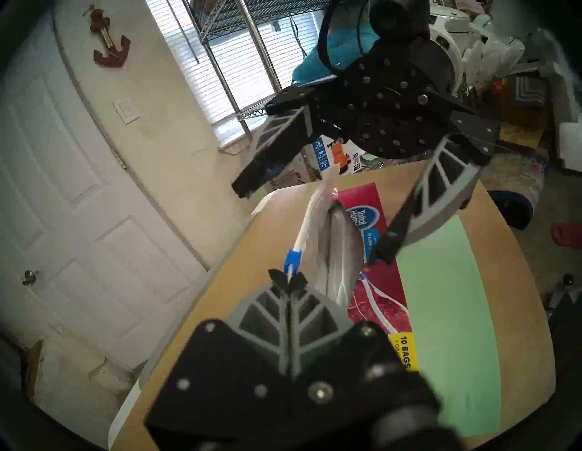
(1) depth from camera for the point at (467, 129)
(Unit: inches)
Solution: 4
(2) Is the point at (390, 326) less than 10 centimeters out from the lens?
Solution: no
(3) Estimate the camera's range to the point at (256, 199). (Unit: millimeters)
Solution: 1226
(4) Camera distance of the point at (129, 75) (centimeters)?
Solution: 75
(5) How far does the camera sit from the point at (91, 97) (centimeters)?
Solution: 71
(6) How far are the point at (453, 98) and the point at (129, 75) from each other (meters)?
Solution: 1.13
